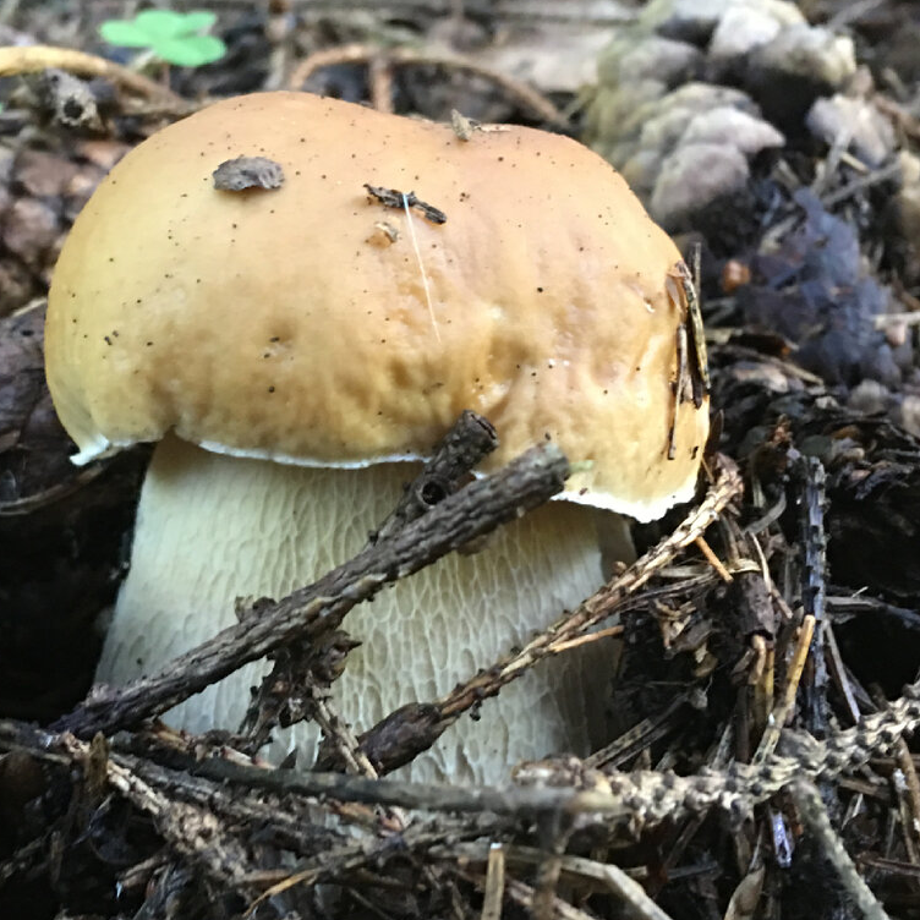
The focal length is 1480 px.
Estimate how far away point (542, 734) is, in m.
0.207
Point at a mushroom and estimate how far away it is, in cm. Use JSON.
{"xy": [368, 387], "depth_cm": 18.1}
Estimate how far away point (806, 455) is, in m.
0.216
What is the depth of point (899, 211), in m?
0.270
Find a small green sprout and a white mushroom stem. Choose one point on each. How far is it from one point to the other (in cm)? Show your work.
Small green sprout: at (169, 36), depth ≈ 30.9 cm
White mushroom stem: at (395, 631), depth ≈ 20.4 cm
Difference across the image ≈ 11.9 cm
Depth difference = 30.9 - 20.4 = 10.5 cm
Total distance = √(difference across the image² + depth difference²) = √(11.9² + 10.5²) = 15.9 cm
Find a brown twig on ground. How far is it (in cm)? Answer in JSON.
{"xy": [661, 784], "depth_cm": 16.3}
